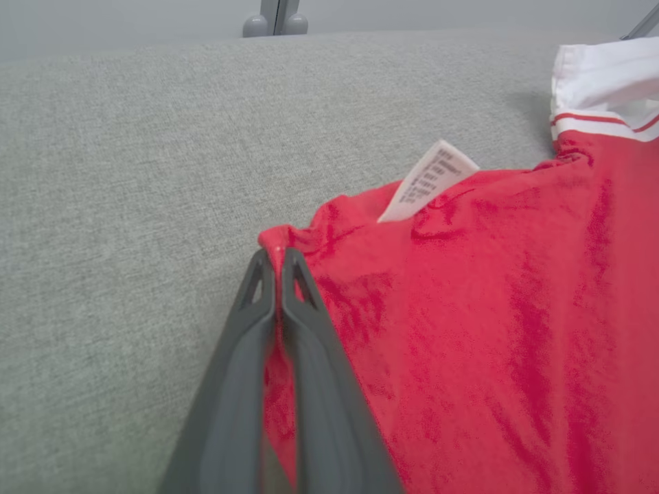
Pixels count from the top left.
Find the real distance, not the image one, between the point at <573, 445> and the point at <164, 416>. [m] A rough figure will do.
0.14 meters or so.
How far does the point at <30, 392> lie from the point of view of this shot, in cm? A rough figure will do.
Its depth is about 9 centimeters.
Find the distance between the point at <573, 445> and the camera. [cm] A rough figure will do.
13 centimeters or so.
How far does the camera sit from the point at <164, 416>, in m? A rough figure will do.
Roughly 0.10 meters from the viewpoint.
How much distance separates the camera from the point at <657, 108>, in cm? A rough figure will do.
I'd say 24 centimeters.
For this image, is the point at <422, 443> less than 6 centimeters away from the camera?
no
